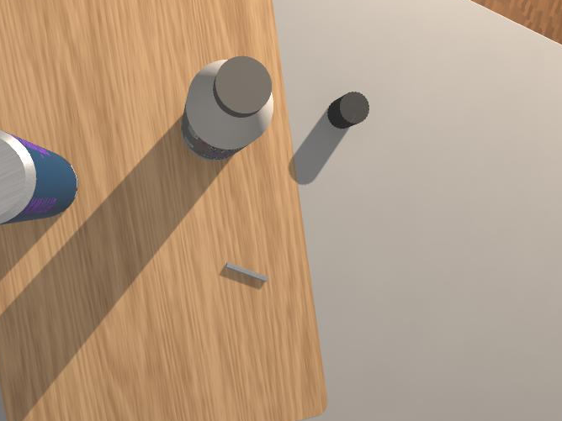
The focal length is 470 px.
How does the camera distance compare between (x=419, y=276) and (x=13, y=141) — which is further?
(x=419, y=276)

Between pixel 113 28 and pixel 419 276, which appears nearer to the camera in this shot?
pixel 113 28

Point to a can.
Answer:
[20,180]

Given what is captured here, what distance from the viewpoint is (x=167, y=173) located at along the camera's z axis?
0.395 m

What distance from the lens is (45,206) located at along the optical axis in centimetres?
29.3

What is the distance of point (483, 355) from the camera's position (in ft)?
1.555

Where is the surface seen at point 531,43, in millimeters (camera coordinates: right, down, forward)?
(255, -170, 479)

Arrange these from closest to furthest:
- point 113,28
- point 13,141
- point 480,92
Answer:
point 13,141, point 113,28, point 480,92

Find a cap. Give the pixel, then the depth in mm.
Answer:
(348, 110), 400 mm

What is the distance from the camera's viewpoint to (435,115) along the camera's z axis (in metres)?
0.455

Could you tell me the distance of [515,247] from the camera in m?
0.480

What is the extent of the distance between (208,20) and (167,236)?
0.187m

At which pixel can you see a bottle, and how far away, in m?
[227, 107], 0.247 m

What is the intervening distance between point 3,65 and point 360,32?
0.300 metres

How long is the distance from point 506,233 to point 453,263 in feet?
0.218

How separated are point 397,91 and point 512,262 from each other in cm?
21.2

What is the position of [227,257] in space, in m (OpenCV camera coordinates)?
(-0.047, 0.041, 0.409)

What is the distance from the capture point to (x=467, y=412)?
1.545 ft

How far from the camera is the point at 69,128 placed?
37.6cm

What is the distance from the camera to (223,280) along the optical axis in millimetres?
408
